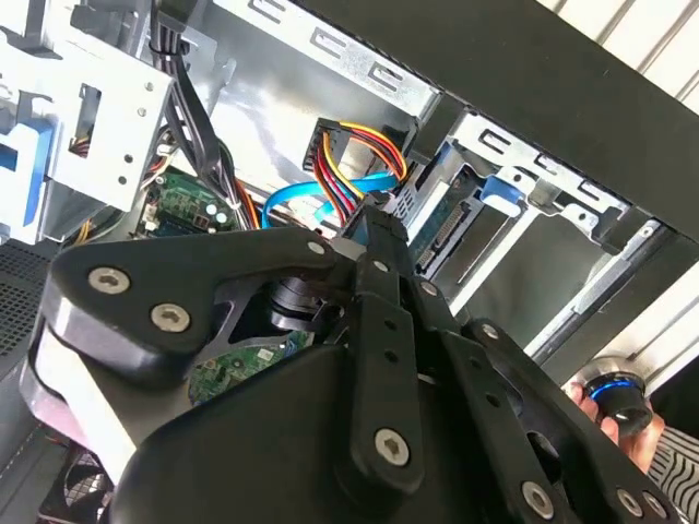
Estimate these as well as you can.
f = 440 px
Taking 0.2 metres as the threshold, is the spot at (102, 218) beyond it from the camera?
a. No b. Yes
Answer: b.
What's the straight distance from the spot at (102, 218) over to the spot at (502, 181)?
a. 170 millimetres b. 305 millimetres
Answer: b.
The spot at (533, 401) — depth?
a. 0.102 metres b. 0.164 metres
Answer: a.
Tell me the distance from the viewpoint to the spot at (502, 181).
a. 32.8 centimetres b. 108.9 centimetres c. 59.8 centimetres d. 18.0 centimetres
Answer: d.
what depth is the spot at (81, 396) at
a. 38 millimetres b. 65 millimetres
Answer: b.
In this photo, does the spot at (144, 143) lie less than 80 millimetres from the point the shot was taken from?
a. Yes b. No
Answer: b.
